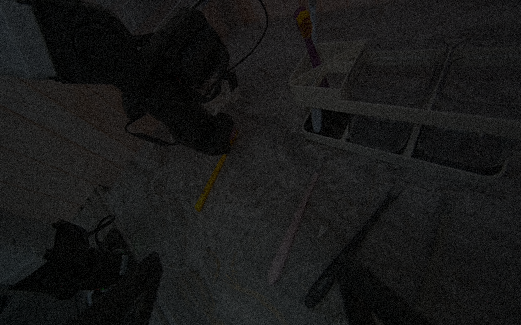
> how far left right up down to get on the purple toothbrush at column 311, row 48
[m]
0.073m right, 0.103m up
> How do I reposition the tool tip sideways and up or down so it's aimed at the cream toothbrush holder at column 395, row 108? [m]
0.148m right, 0.049m up
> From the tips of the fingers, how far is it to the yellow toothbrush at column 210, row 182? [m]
about 0.291m
